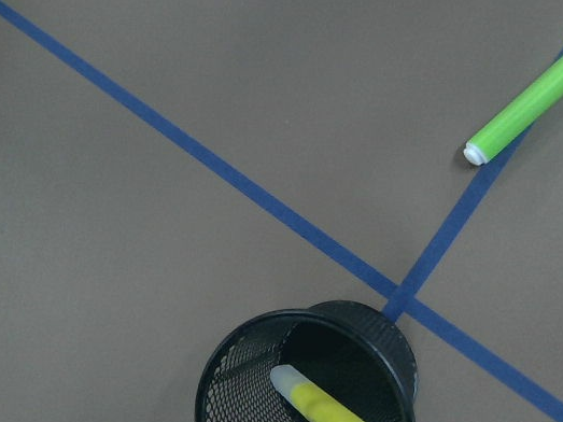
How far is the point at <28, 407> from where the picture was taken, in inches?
14.0
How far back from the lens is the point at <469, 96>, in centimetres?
28.4
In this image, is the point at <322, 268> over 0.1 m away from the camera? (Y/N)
Y
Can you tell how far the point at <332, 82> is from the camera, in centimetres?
31.0
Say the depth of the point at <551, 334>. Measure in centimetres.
25.9
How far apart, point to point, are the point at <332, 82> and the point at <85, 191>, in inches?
7.5
